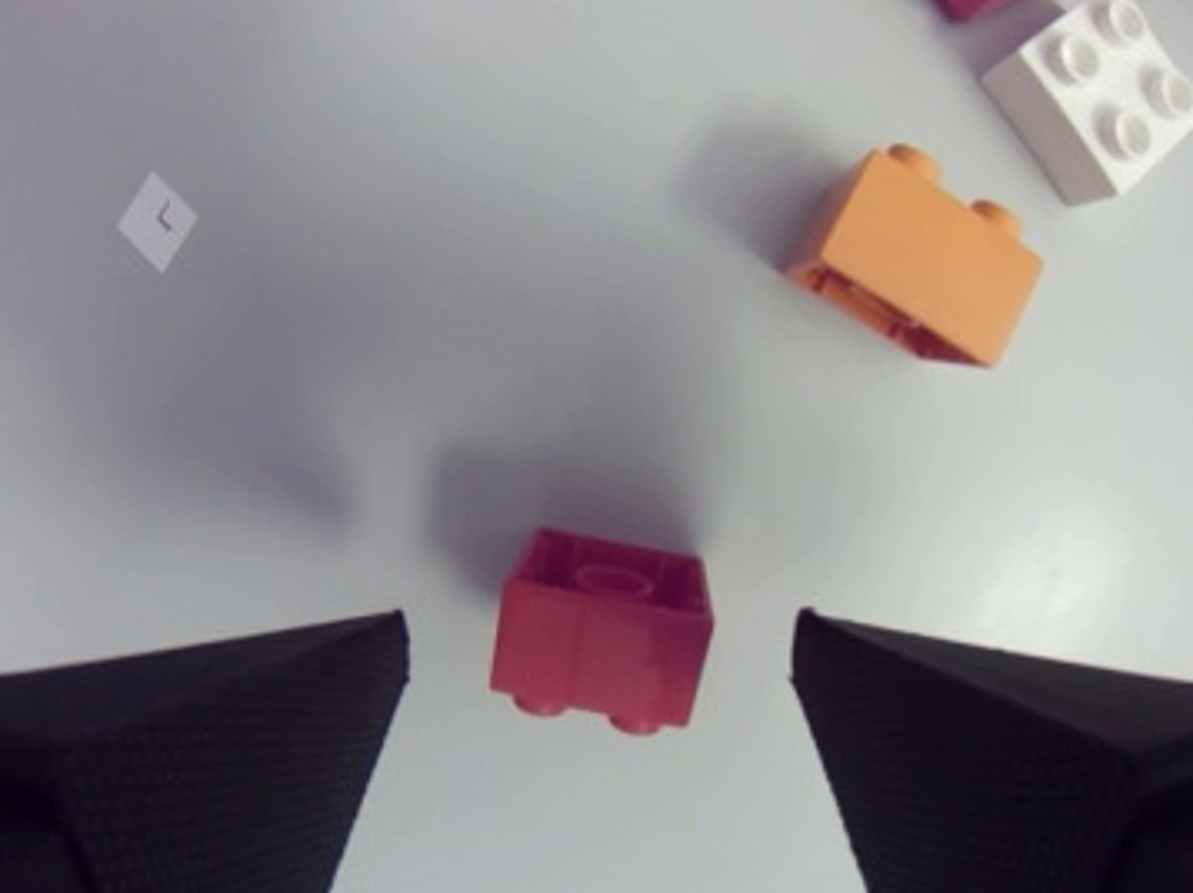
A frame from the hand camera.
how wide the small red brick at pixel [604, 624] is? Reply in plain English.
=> The width of the small red brick at pixel [604, 624] is 3.1 centimetres.
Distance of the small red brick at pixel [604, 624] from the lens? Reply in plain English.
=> From the viewpoint of this photo, the small red brick at pixel [604, 624] is 10.8 centimetres away.
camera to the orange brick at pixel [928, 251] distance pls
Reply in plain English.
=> The z-distance from the camera to the orange brick at pixel [928, 251] is 9.9 centimetres.
